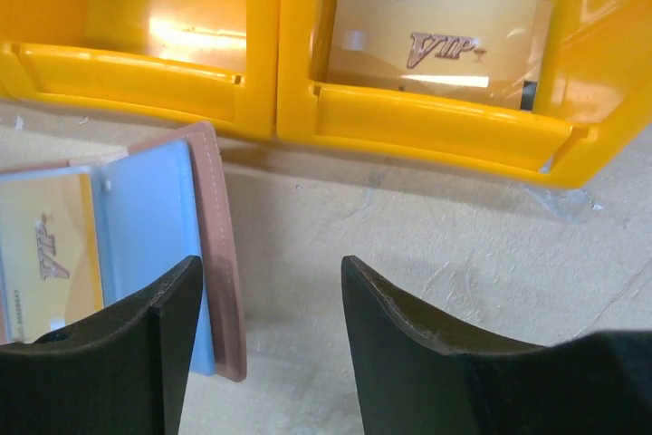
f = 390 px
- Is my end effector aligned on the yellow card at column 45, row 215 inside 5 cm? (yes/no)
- no
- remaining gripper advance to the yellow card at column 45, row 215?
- Around 4.4 cm forward.
